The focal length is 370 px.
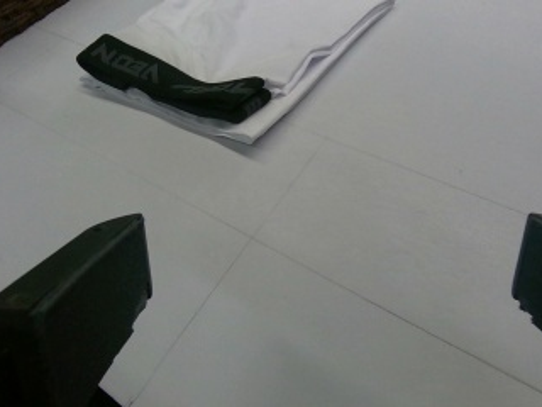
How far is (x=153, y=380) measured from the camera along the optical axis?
191 millimetres

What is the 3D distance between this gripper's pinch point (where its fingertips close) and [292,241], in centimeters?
11.2

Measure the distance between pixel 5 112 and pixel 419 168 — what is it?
1.121 feet

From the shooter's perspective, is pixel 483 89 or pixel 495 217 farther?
pixel 483 89

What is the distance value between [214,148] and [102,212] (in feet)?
0.287

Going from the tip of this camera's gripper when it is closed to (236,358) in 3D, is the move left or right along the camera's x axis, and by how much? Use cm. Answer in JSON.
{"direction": "left", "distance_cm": 3.4}

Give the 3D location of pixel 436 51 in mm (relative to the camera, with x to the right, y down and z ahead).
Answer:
(139, -127, 298)

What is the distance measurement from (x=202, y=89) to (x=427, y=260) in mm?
192

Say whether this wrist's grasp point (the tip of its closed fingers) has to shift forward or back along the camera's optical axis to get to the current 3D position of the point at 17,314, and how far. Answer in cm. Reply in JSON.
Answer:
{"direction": "back", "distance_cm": 5.6}

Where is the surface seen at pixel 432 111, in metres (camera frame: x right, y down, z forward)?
(0.119, -0.068, 0.263)

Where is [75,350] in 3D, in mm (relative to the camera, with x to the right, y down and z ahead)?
(-33, 25, 64)

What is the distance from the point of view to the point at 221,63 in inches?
12.30

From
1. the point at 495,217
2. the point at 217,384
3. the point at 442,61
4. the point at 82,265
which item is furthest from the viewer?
the point at 442,61

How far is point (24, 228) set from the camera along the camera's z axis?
0.846 feet

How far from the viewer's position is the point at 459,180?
0.228 m

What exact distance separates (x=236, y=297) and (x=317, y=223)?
0.215 feet

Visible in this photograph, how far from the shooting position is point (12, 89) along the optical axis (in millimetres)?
348

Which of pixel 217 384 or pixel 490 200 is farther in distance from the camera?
pixel 490 200

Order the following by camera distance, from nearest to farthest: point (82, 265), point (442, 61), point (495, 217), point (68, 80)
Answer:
point (82, 265) → point (495, 217) → point (442, 61) → point (68, 80)

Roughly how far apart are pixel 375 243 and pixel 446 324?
5.7cm

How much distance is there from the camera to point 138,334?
0.205 metres

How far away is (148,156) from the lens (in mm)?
277

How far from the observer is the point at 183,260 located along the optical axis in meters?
0.226

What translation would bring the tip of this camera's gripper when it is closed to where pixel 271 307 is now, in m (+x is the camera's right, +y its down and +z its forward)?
(-0.016, 0.051, 0.091)

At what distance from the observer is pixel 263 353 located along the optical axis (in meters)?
0.190

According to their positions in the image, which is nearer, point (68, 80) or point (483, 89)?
point (483, 89)

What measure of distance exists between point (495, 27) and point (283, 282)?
289 millimetres
